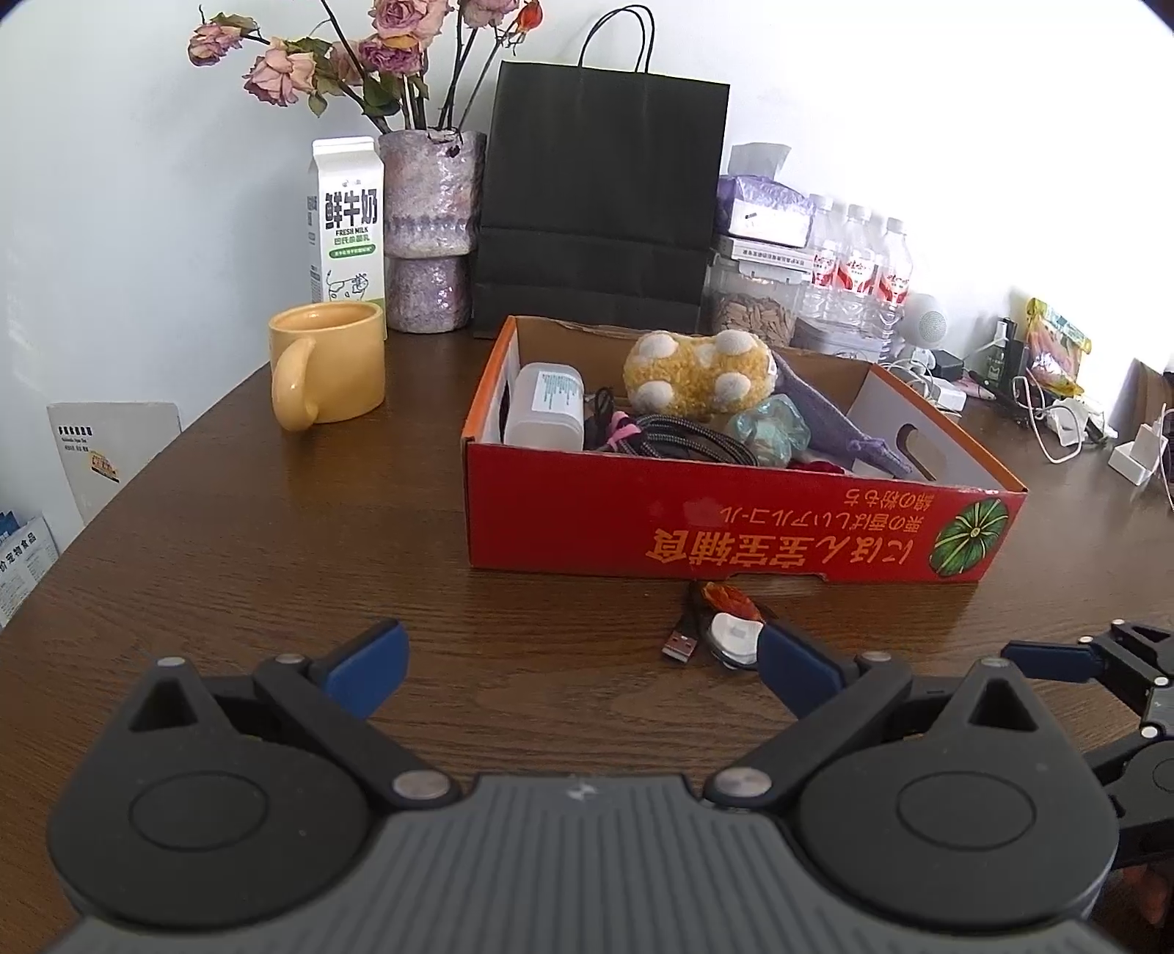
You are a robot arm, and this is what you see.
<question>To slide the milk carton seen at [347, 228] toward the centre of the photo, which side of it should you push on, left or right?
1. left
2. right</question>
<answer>1. left</answer>
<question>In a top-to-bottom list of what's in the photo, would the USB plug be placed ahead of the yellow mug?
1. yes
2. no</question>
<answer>2. no</answer>
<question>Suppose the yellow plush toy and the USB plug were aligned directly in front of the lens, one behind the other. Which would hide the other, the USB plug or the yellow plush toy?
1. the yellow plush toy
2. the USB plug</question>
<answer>2. the USB plug</answer>
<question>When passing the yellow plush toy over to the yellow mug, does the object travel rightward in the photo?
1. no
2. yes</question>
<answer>1. no</answer>
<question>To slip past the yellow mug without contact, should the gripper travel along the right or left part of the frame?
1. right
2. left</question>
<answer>1. right</answer>
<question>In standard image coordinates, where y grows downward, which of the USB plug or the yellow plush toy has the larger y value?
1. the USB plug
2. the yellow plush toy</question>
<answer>1. the USB plug</answer>
